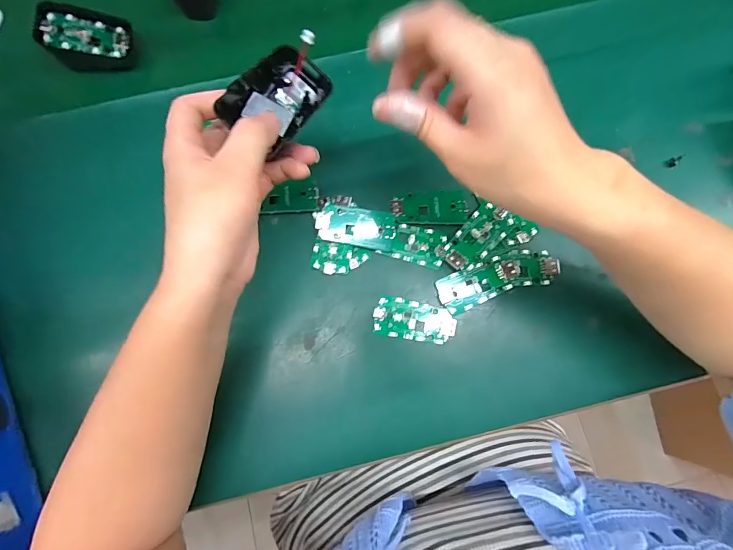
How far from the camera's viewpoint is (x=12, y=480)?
0.26m

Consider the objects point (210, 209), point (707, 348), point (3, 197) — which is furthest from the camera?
point (3, 197)

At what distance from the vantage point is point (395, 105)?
0.20 meters

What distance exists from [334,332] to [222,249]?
134mm

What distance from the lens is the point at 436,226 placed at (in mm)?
310

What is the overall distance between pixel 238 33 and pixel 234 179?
309mm

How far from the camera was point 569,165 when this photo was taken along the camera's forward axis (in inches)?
6.94

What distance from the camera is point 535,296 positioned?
0.30 metres

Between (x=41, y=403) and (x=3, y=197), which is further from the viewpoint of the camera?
(x=3, y=197)

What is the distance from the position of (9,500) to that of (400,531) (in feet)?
0.86

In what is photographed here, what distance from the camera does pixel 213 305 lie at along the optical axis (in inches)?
7.78

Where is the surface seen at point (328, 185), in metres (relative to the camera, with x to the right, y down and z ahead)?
(-0.033, -0.078, 0.321)

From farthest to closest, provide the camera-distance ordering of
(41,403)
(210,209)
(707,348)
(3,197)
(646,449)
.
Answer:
(646,449) → (3,197) → (41,403) → (707,348) → (210,209)

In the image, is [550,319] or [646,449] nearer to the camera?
[550,319]

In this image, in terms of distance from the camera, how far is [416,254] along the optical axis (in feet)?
1.01

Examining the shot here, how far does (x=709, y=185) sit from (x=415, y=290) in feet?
0.88

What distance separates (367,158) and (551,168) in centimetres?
17.9

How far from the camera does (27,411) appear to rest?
11.12 inches

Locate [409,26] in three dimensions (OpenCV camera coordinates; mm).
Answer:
(20, -117, 175)

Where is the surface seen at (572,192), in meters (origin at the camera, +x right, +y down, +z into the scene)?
(0.099, -0.040, 0.179)

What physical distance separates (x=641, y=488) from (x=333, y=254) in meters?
0.27

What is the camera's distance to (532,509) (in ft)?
0.73

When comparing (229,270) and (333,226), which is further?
(333,226)
